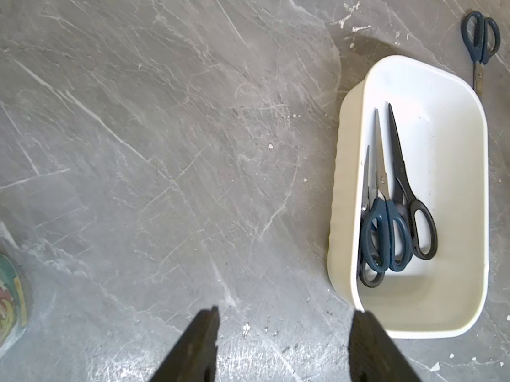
### Is the separation between the navy scissors at (383, 215) and the tool tip below 0.6 m? Answer in JSON.
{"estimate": true}

